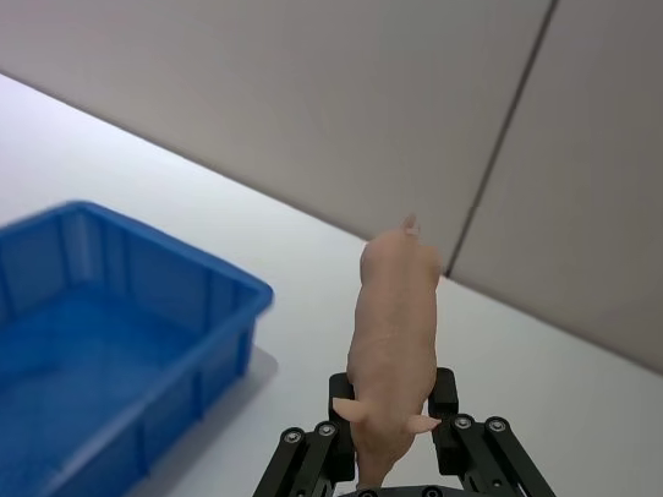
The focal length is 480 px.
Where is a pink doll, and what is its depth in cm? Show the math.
Location: (394, 327)
Endpoints: (349, 351), (436, 353)
Apparent size = sqrt((436 - 349)^2 + (353 - 351)^2) = 87 px
Real size: about 2.9 cm
Distance from the camera = focal length * real size / apparent size = 480 * 2.9 / 87 = 16.0 cm
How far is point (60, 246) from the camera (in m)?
0.35
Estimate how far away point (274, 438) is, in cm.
31.9
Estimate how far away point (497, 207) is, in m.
0.49
